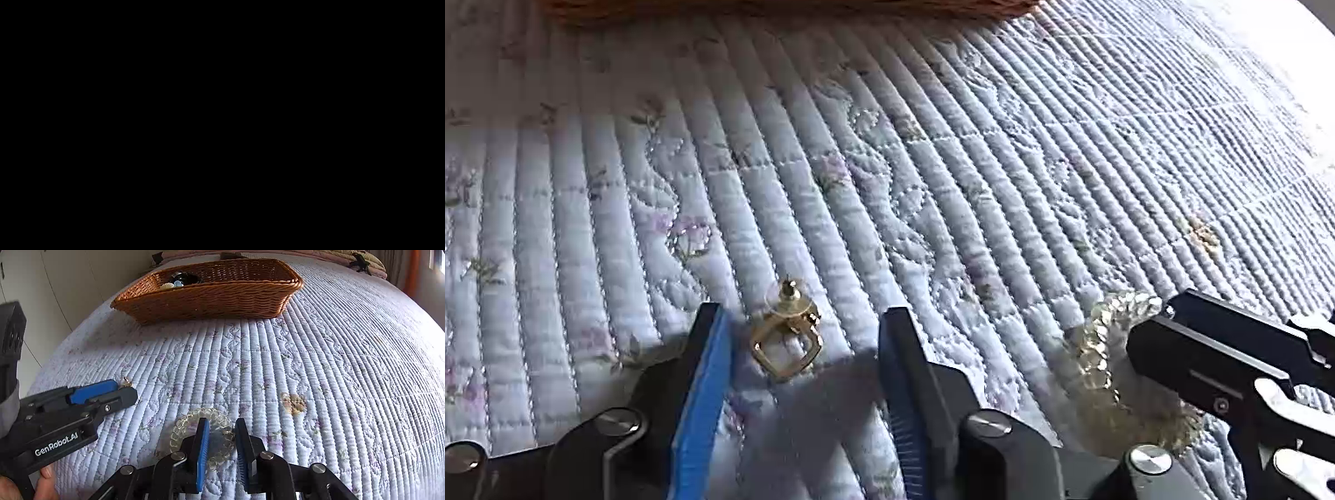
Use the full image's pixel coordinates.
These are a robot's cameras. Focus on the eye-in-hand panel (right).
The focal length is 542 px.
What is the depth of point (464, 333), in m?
0.107
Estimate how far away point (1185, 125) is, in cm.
23.4
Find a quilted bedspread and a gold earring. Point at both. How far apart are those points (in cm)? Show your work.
Quilted bedspread: at (473, 194), depth ≈ 13.4 cm
Gold earring: at (784, 340), depth ≈ 12.4 cm
Gap in the image plane ≈ 9.7 cm
Depth gap = 13.4 - 12.4 = 1.0 cm
Distance = √(gap in the image plane² + depth gap²) = √(9.7² + 1.0²) = 9.8 cm
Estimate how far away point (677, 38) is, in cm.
19.5
